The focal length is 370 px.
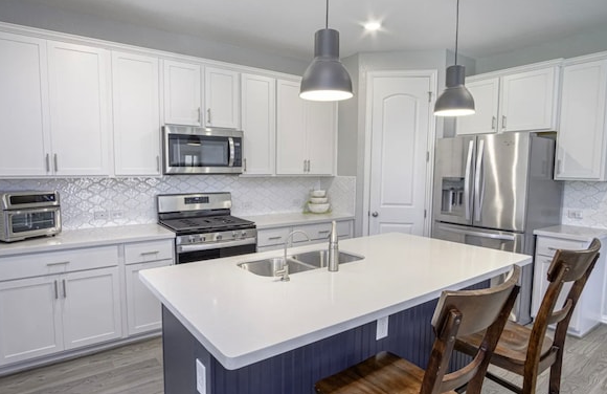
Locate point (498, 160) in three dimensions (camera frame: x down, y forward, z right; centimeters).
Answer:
(-32, 333, 174)

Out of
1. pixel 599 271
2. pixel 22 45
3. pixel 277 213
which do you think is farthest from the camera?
pixel 277 213

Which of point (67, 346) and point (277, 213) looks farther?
point (277, 213)

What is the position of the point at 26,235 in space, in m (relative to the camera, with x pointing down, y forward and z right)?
(0.27, 2.58, -1.95)

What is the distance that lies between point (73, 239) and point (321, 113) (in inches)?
109

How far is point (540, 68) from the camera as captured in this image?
11.2 feet

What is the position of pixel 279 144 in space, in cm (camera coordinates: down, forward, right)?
(-57, 398, -25)

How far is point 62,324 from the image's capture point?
8.55 ft

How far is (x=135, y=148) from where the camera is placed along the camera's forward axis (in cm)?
312

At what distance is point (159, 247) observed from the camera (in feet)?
9.74

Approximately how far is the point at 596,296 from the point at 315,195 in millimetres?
2853

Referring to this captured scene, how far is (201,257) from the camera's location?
3.16 metres

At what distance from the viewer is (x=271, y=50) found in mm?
4108

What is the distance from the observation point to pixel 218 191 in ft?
12.8

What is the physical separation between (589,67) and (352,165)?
7.51 ft

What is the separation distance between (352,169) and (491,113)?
4.98 feet

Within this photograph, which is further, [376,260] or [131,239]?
[131,239]

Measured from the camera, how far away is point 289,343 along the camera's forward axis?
3.88 feet

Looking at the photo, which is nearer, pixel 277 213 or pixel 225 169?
pixel 225 169

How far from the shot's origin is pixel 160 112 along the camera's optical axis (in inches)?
127

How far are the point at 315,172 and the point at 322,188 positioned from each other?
46 centimetres

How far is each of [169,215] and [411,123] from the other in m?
2.69

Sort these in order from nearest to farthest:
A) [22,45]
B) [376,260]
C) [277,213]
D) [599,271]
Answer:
[376,260] → [22,45] → [599,271] → [277,213]
